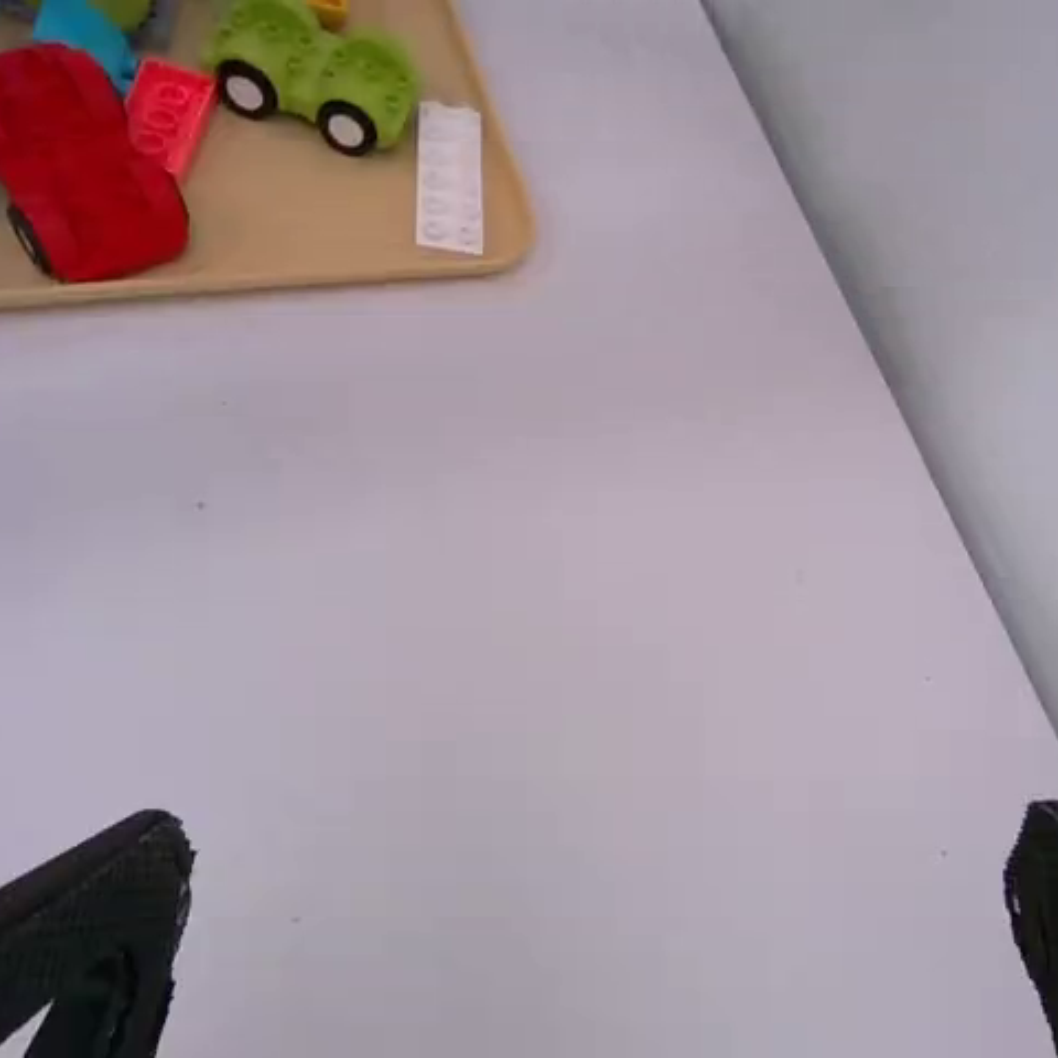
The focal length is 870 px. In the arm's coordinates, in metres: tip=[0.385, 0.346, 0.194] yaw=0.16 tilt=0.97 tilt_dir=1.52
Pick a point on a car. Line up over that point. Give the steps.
Car: at (276, 65)
Where the gripper would land: (403, 948)
Offset right in the picture ≈ -0.101 m
Offset up in the picture ≈ 0.369 m
Picture right, in the arm's axes = (cos(yaw), sin(yaw)) = (cos(0.16), sin(0.16)) = (0.987, 0.159)
Picture up, in the arm's axes = (-sin(yaw), cos(yaw)) = (-0.159, 0.987)
Move = offset right × picture right + offset up × picture up = -0.101 × (0.987, 0.159) + 0.369 × (-0.159, 0.987) = (-0.158, 0.348) m
New position = tip + move = (0.385, 0.346) + (-0.158, 0.348) = (0.227, 0.694) m
Length of the move = √((-0.158)² + 0.348²) = 0.382 m
Lined up before moving (within 0.02 m)? 0.382 ≥ 0.02, so no
